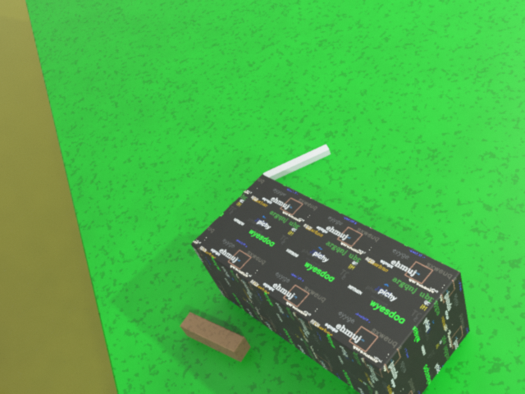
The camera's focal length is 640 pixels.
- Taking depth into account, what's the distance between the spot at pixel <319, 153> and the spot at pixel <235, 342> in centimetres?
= 22.2
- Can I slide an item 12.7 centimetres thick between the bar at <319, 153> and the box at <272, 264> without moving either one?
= no
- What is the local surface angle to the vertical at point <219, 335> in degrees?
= 90
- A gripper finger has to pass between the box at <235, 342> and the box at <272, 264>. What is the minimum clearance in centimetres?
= 2.1
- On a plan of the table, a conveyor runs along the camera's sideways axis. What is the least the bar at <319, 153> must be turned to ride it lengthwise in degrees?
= 18
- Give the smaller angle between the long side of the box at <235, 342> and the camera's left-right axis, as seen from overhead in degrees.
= 34
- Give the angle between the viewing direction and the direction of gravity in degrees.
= 46
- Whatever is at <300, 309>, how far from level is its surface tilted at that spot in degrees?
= 1
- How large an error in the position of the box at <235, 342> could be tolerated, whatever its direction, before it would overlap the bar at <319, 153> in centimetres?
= 16.4
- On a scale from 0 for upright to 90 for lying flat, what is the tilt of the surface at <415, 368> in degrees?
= 0
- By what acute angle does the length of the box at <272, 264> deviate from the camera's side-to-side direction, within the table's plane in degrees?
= 45
